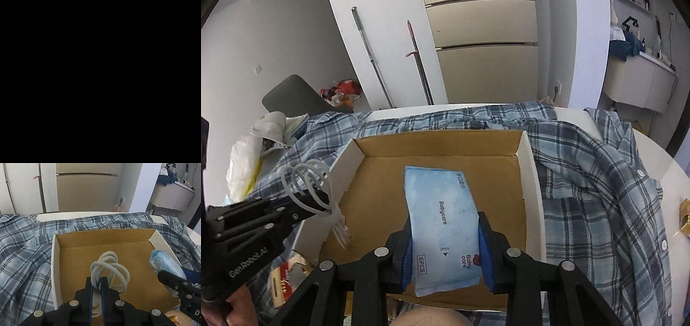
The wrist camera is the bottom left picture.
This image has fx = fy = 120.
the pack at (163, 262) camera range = 15cm
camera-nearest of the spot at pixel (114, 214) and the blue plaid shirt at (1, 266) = the blue plaid shirt at (1, 266)
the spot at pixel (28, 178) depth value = 104cm
